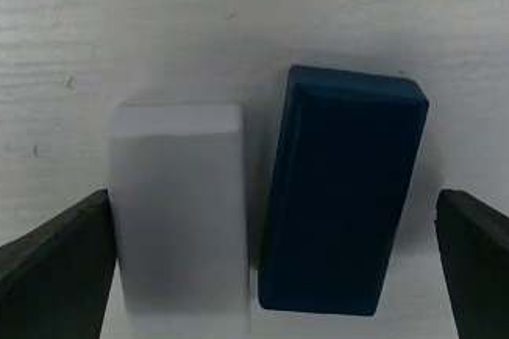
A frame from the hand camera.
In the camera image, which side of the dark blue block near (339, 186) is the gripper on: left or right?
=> left
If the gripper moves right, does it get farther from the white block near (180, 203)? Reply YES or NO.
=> YES
